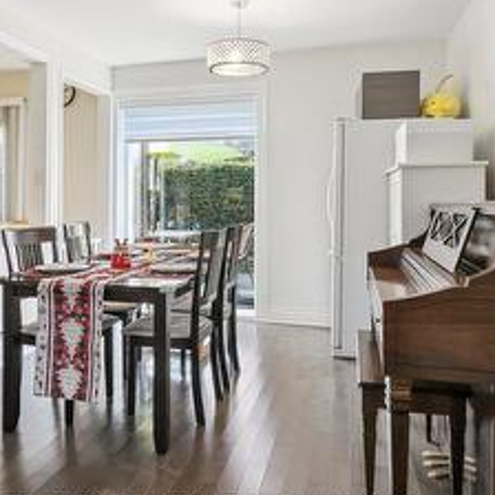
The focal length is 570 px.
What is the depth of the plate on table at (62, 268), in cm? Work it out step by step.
Edge pixels: (33, 270), (90, 268)
Physical size ~ 30.9 cm
Size in the image = sqrt((90 - 33)**2 + (270 - 268)**2) = 57 px
Depth = focal length * physical size / size in the image = 570 * 30.9 / 57 = 309.0 cm
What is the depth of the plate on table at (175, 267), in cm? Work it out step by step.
Edge pixels: (148, 269), (196, 267)
Physical size ~ 26.5 cm
Size in the image = sqrt((196 - 148)**2 + (269 - 267)**2) = 48 px
Depth = focal length * physical size / size in the image = 570 * 26.5 / 48 = 314.7 cm
